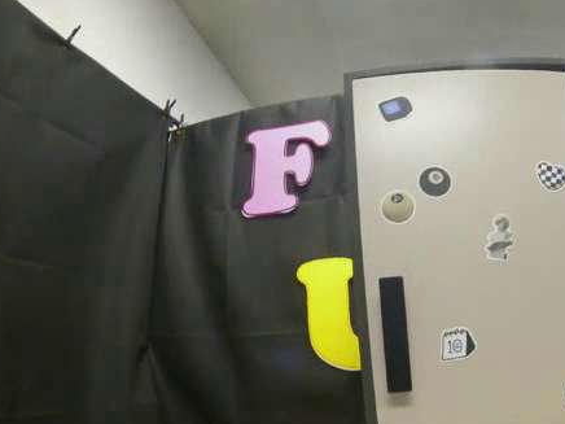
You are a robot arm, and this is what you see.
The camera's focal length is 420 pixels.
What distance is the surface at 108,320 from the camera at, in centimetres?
Its depth is about 107 centimetres.

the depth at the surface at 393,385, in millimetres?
That's 449 millimetres.

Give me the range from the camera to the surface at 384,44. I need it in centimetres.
It's 263 centimetres away.

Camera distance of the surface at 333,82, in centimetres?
That's 310 centimetres.

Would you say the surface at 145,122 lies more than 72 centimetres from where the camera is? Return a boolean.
True

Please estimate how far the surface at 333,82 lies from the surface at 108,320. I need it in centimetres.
~266 centimetres

